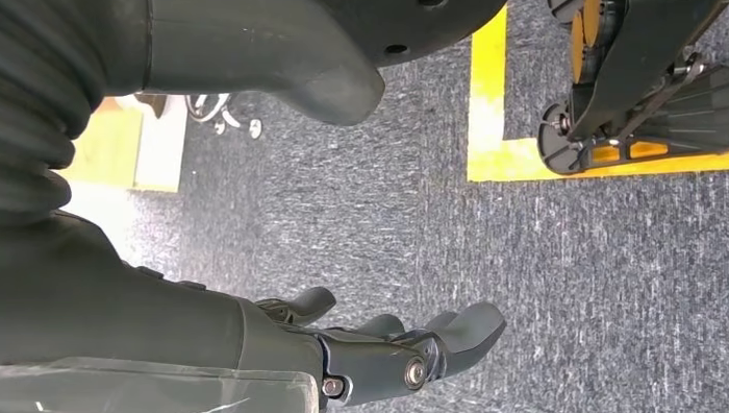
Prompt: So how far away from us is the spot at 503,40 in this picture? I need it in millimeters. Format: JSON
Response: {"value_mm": 736}

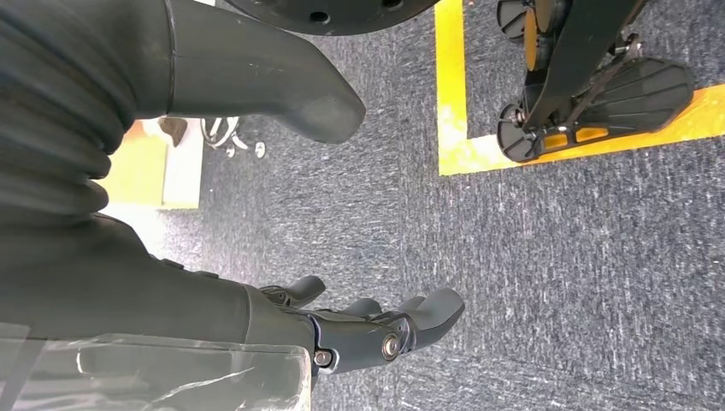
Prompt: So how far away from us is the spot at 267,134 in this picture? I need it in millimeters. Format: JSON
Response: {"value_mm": 1161}

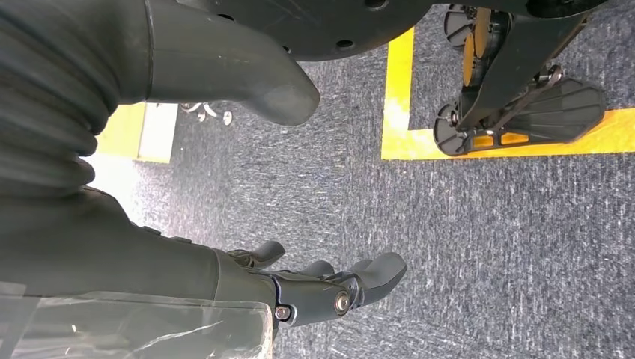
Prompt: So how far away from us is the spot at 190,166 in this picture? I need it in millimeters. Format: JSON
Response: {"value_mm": 1329}

